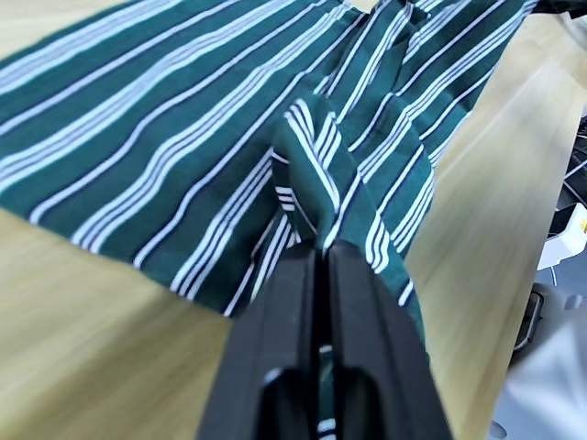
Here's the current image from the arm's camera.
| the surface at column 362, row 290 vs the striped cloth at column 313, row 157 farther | the striped cloth at column 313, row 157 |
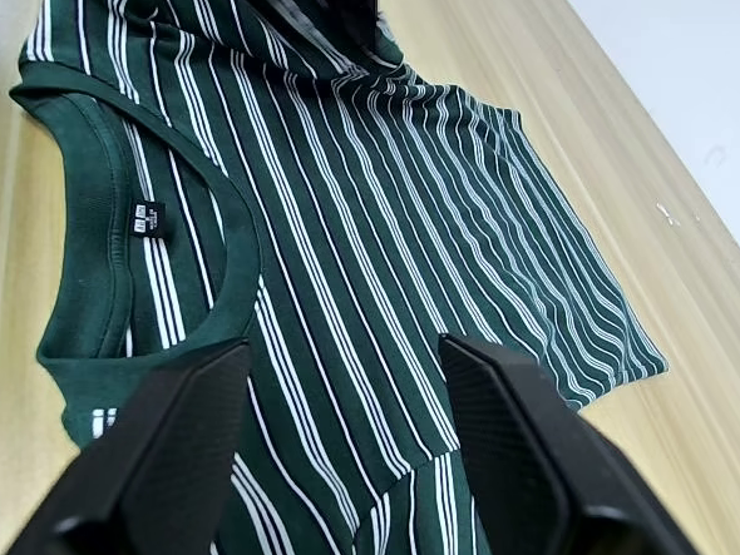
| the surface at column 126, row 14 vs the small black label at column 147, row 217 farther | the surface at column 126, row 14 |
